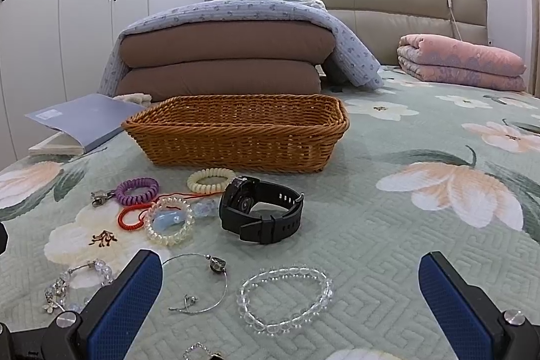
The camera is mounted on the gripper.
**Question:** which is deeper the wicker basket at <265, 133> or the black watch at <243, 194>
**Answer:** The wicker basket

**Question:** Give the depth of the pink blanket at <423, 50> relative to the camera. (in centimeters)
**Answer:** 122.1 cm

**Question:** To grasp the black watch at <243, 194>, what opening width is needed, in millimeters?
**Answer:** 67 mm

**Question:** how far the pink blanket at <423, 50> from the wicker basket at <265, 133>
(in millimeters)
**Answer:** 1190 mm

